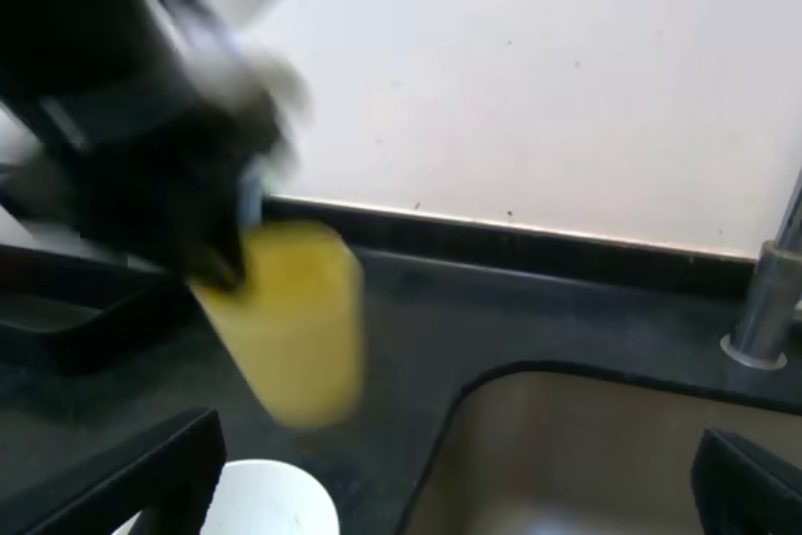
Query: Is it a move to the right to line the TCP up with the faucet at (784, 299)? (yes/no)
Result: Yes.
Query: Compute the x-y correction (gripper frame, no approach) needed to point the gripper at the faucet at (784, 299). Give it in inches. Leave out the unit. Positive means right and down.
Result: 9.1, 4.2
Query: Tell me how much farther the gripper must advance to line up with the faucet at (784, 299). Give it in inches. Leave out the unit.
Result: 9.2
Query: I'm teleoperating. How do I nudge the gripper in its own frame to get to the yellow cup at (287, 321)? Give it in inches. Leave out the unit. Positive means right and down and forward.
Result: -3.3, 2.1, 4.7
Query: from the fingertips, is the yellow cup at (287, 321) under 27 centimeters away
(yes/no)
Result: Yes.
